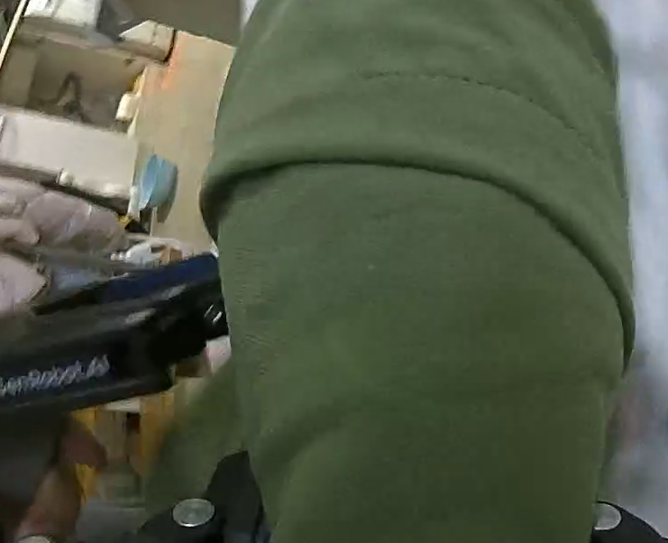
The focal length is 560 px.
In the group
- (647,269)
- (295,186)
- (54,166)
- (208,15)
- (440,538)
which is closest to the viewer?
(440,538)

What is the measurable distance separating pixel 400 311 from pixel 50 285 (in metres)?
1.500

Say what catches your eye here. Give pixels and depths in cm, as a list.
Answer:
- green pants (420, 229): 8.0 cm

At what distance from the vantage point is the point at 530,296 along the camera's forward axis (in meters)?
0.076

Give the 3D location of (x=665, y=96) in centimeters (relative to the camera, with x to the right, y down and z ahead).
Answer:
(10.6, -5.8, 15.1)

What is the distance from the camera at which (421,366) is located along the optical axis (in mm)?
73

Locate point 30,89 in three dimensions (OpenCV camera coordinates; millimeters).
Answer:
(-1524, -879, 2355)

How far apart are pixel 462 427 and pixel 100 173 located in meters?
2.564

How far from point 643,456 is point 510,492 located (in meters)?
0.105

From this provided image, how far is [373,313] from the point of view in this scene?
0.256ft

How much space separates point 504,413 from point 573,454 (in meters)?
0.013

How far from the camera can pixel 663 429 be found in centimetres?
13.7

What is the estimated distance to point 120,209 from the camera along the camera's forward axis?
226.3cm

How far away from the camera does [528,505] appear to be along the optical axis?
0.214 feet

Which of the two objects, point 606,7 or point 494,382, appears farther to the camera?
point 606,7

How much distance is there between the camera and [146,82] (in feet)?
8.538

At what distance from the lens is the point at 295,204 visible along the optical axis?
8.9 cm

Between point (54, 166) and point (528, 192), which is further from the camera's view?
point (54, 166)
